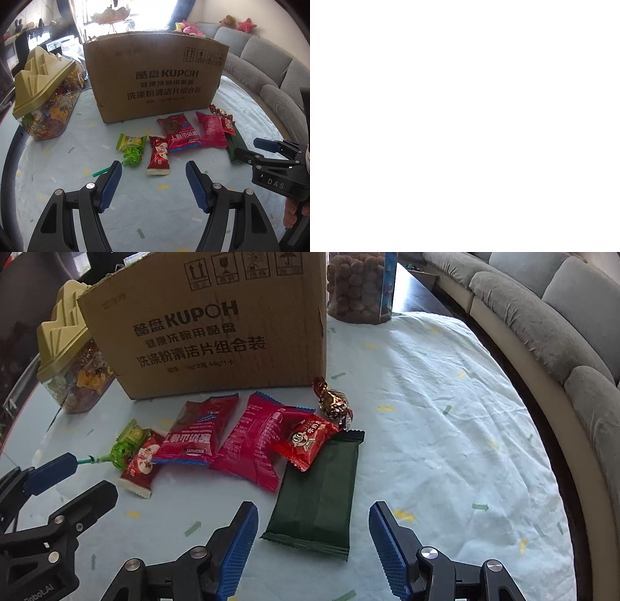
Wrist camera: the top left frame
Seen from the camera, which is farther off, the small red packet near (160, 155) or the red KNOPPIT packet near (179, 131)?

The red KNOPPIT packet.

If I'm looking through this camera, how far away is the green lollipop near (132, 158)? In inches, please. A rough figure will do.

6 in.

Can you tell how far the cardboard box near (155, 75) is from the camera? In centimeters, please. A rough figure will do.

16 cm.

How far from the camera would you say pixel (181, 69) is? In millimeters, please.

161 mm.

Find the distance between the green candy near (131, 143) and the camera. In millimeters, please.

172 mm.

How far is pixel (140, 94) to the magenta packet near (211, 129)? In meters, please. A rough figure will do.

0.13 m.

